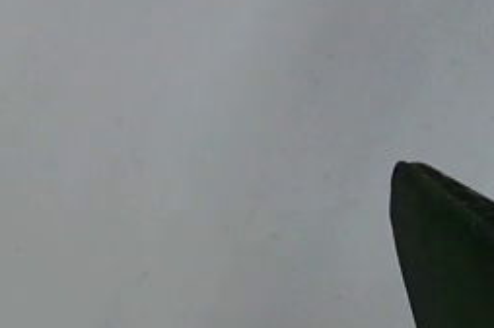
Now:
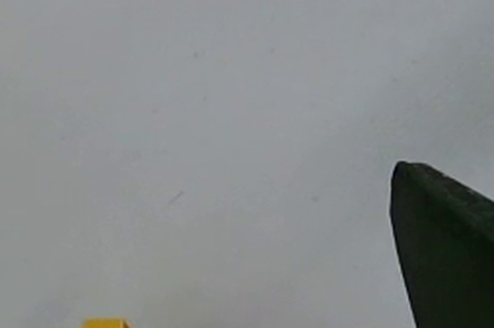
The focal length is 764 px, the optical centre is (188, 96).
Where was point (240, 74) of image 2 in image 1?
[165, 126]
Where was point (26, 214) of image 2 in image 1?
out of view
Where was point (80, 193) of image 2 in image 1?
[50, 301]
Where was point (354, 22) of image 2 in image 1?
[259, 33]
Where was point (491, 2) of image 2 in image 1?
out of view
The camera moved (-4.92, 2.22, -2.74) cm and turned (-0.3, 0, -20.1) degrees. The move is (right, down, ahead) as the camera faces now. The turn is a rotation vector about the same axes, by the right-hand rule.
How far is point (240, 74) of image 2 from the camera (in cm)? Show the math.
In image 1: (165, 126)
Lens distortion: small
Without the rotation = (165, 126) rotated by (0.3, 0, 20.1) degrees = (157, 112)
Parallax in x = 157 - 240 = -83 px
Pixels from centre = 157 - 188 = -31 px
Depth = (focal length * move right - pixels from centre * move ahead) / parallax = (764 * (-4.92) - (-31) * (-2.74)) / (-83) = (-3758.88 - 84.94) / (-83) = -3843.82 / (-83) = 46.3 cm
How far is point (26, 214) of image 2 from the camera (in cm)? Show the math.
In image 1: out of view, so can't triangulate
Estimated depth ~ 47.3 cm
